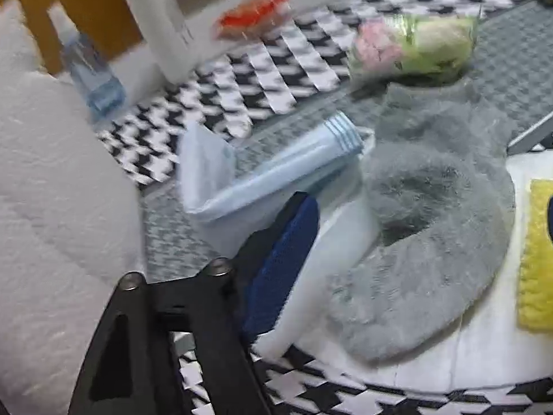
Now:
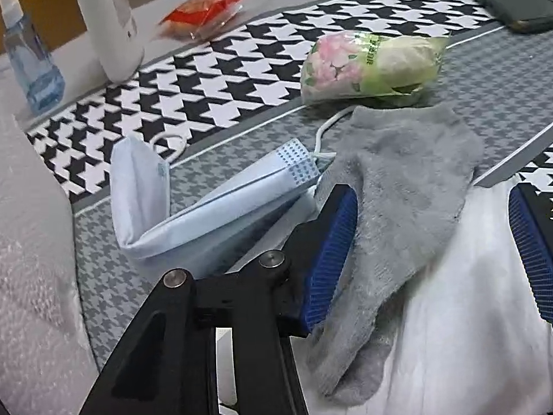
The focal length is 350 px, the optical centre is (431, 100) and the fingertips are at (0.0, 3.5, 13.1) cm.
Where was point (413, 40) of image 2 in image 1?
[449, 20]
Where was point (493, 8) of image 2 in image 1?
out of view
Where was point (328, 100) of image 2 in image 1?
[375, 79]
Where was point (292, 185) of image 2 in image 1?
[338, 153]
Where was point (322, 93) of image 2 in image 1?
[369, 74]
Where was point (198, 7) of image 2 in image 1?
[248, 10]
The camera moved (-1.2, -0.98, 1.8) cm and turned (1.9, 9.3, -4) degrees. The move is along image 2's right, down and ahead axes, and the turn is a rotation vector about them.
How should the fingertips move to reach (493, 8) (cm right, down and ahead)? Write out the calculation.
In image 1: out of view, so can't triangulate
Estimated depth: about 32.5 cm
Right of the camera: about 5.9 cm
Down from the camera: about -8.8 cm
Offset = (right, down, depth) - fingertips = (5.9, -8.8, 32.5) - (0.0, 3.5, 13.1) = (5.9, -12.3, 19.4) cm
Would the fingertips close on that exact spot? no
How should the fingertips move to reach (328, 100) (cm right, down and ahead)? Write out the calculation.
In image 1: (375, 79)
Lens distortion: small
With the camera's turn undone = (375, 79) rotated by (-1.9, -9.3, 4) degrees = (316, 84)
Disparity in y = 84 - 100 = -16 px
Pixels from centre = 84 - 100 = -16 px
Depth = (focal length * move down - pixels from centre * move ahead) / disparity = (350 * (-0.98) - (-16) * 1.8) / (-16) = (-343 - (-28.8)) / (-16) = -314.2 / (-16) = 19.6 cm
Right of the camera: about -6.0 cm
Down from the camera: about 0.0 cm
Offset = (right, down, depth) - fingertips = (-6.0, 0.0, 19.6) - (0.0, 3.5, 13.1) = (-6.0, -3.5, 6.5) cm
Would the fingertips close on that exact spot? no
